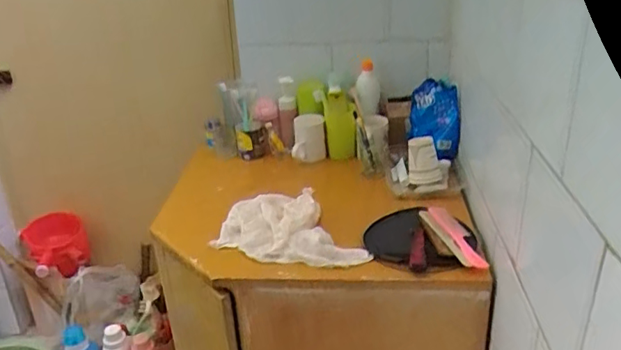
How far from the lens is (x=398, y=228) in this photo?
3.666 ft

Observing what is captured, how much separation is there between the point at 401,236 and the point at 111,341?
94.1cm

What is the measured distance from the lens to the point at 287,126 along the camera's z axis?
1491 mm

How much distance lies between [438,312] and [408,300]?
0.190 ft

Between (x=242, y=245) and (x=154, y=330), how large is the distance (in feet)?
2.521

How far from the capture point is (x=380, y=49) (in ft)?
4.555

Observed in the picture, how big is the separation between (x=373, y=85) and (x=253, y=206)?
0.511 metres

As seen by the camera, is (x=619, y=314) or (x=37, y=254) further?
(x=37, y=254)

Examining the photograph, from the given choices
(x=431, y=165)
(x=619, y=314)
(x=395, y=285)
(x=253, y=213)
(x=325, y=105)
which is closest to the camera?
(x=619, y=314)

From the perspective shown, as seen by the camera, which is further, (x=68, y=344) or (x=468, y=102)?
(x=68, y=344)

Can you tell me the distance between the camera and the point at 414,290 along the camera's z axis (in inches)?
36.61

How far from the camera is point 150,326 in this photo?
168.7 cm

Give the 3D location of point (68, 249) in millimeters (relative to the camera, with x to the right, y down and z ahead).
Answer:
(-745, 231, 1708)

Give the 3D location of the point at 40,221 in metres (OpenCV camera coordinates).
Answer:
(-0.874, 0.150, 1.796)

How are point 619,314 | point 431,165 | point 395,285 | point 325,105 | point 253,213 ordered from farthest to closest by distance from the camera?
point 325,105 → point 431,165 → point 253,213 → point 395,285 → point 619,314

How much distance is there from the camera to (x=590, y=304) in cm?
56.4

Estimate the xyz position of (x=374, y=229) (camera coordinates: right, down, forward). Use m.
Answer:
(0.129, 0.109, 1.120)

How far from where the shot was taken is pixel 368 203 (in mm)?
1269

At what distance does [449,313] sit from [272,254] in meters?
0.322

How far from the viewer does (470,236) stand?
3.379 ft

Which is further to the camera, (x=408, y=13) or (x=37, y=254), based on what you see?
(x=37, y=254)

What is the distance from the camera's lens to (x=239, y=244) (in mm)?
1081

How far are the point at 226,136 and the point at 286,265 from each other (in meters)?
0.522
